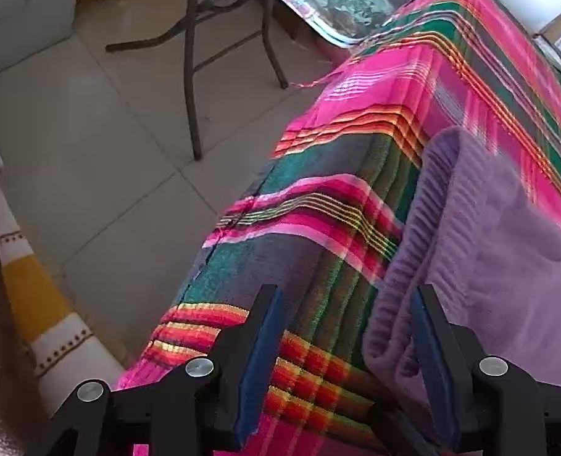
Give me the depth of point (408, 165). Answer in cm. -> 19.4 cm
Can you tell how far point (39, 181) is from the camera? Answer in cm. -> 72.1 cm
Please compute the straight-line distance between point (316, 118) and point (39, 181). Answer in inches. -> 29.1 in
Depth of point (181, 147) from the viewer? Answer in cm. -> 90.5 cm
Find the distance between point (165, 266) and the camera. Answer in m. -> 0.815 m
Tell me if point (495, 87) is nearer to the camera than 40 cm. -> yes
